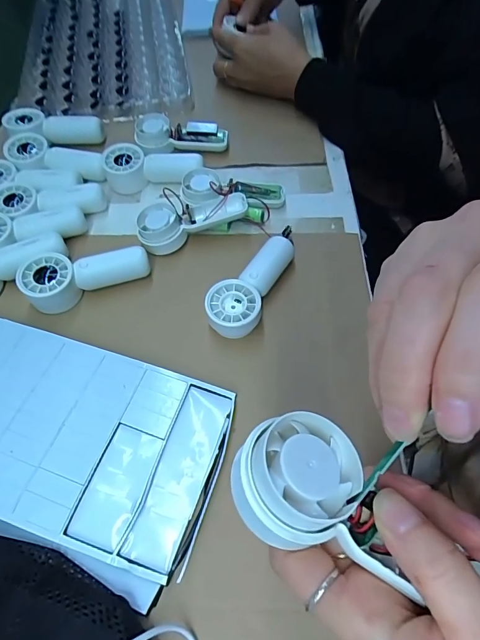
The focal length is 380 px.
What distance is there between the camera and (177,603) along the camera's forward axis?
0.779 feet

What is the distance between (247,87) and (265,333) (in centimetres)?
36.8

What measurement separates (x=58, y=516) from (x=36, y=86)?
564mm

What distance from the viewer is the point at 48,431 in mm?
273

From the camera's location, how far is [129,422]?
27.8cm

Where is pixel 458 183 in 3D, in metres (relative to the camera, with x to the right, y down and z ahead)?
(0.242, -0.151, 0.418)

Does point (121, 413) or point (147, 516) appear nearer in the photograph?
point (147, 516)

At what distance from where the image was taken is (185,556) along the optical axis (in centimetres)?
24.4

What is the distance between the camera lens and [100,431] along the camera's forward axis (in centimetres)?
27.4

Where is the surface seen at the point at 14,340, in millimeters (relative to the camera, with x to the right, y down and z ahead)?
(-187, 17, 314)

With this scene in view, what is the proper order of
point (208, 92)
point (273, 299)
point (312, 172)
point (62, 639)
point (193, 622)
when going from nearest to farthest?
1. point (62, 639)
2. point (193, 622)
3. point (273, 299)
4. point (312, 172)
5. point (208, 92)

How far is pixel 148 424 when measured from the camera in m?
0.279

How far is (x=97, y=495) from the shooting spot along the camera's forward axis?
0.256 meters

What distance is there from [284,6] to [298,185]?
1.222ft

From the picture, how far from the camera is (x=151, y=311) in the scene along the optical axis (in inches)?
14.00

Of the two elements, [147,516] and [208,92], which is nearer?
[147,516]

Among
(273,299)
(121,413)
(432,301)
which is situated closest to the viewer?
(432,301)

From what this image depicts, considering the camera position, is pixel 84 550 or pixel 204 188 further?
pixel 204 188

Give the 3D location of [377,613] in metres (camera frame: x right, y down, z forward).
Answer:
(0.046, 0.097, 0.125)

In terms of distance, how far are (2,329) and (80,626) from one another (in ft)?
0.745

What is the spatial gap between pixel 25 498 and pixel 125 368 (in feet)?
0.353

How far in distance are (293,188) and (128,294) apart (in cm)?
21.8

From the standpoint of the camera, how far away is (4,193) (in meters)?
0.394
